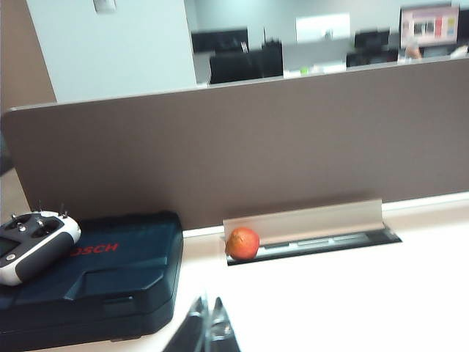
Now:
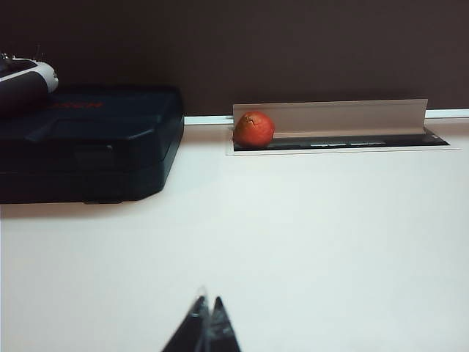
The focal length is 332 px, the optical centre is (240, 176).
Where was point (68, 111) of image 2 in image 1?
[91, 258]
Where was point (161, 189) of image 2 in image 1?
[171, 318]
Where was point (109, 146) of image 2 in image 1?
[130, 297]
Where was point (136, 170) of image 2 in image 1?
[152, 310]
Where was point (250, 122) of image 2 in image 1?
[238, 240]
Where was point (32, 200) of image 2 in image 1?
[69, 343]
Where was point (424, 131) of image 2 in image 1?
[383, 225]
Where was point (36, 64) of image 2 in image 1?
[63, 223]
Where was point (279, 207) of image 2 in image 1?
[268, 329]
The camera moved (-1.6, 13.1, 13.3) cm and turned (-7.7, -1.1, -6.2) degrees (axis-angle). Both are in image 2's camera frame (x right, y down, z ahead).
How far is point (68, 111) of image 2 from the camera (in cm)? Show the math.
Match in image 1: (91, 258)
Lens distortion: small
Without the rotation = (91, 258) rotated by (7.7, 1.1, 6.2) degrees = (96, 196)
Disparity in y = 196 − 111 = 85 px
Pixels from centre = 196 − 176 = 20 px
Depth = (focal length × move down − pixels from centre × move ahead) ÷ disparity = (332 × 13.1 − 20 × 13.3) ÷ 85 = (4349.2 − 266) ÷ 85 = 4083.2 ÷ 85 = 48.0 cm
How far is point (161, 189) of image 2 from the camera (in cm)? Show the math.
Match in image 1: (171, 318)
Lens distortion: small
Without the rotation = (171, 318) rotated by (7.7, 1.1, 6.2) degrees = (169, 260)
Disparity in y = 260 − 189 = 71 px
Pixels from centre = 260 − 176 = 84 px
Depth = (focal length × move down − pixels from centre × move ahead) ÷ disparity = (332 × 13.1 − 84 × 13.3) ÷ 71 = (4349.2 − 1117.2) ÷ 71 = 3232 ÷ 71 = 45.5 cm
